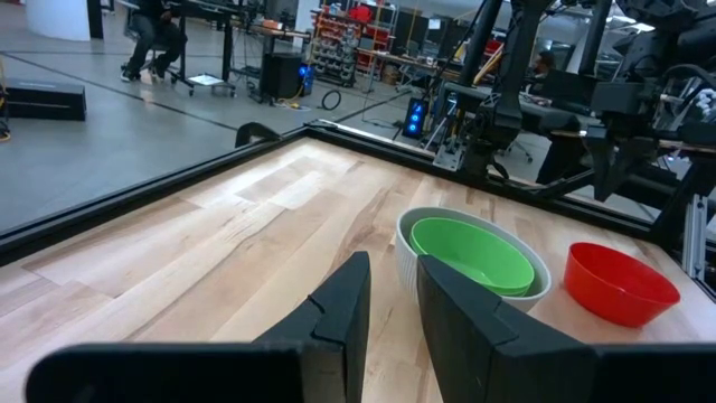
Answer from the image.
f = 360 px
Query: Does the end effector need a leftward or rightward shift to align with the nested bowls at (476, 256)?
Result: Right
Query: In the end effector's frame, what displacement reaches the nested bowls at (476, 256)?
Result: Right: 11.9 cm; down: 13.9 cm; forward: 27.1 cm
